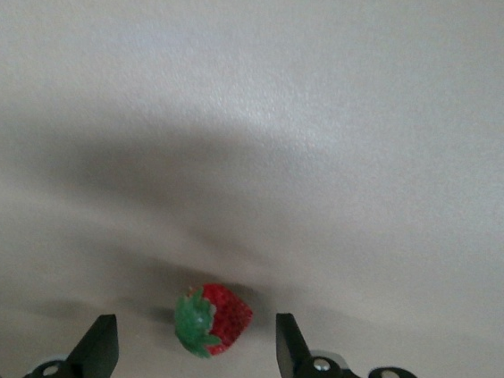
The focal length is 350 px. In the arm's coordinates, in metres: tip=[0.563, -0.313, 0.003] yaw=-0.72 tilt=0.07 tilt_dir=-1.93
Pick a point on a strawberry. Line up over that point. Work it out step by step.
Strawberry: at (211, 316)
Going straight down, the gripper lands at: (197, 323)
Offset right in the picture ≈ 0.006 m
Offset up in the picture ≈ 0.011 m
Picture right, in the arm's axes = (cos(yaw), sin(yaw)) = (cos(-0.72), sin(-0.72)) = (0.752, -0.659)
Picture up, in the arm's axes = (-sin(yaw), cos(yaw)) = (0.659, 0.752)
Move = offset right * picture right + offset up * picture up = 0.006 * (0.752, -0.659) + 0.011 * (0.659, 0.752) = (0.012, 0.004) m
New position = tip + move = (0.563, -0.313) + (0.012, 0.004) = (0.575, -0.309) m
Distance to move = sqrt(0.012^2 + 0.004^2) = 0.013 m
Lined up before the move (within 0.02 m)? 0.013 < 0.02, so yes
